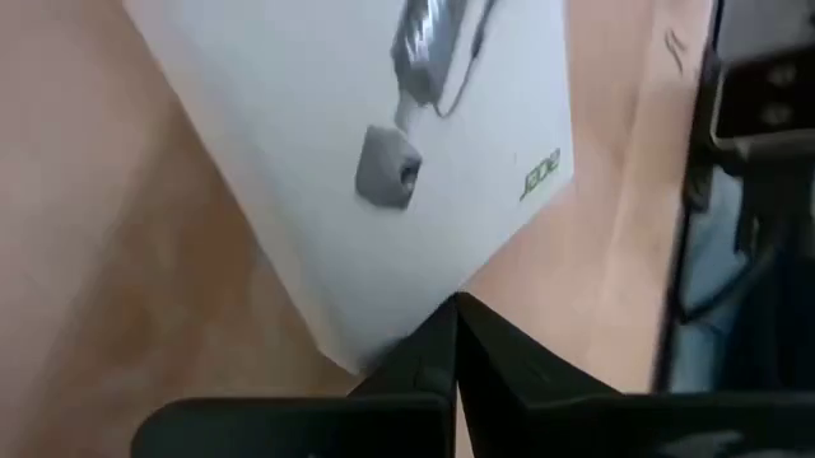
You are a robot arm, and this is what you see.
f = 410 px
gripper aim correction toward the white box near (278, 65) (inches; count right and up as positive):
-1.3, 2.3
